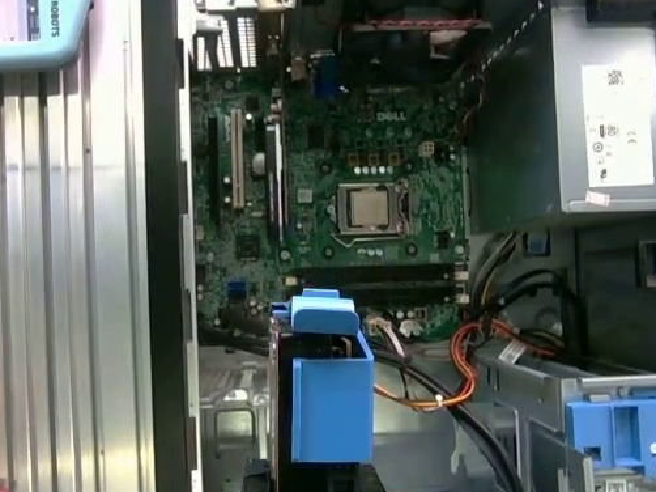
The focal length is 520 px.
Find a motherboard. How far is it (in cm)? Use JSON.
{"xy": [336, 191], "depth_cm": 45.9}
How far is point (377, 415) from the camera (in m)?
0.474
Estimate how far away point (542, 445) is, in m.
0.343
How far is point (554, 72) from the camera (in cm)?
32.7
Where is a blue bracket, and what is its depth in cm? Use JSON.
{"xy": [640, 435], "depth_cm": 30.9}
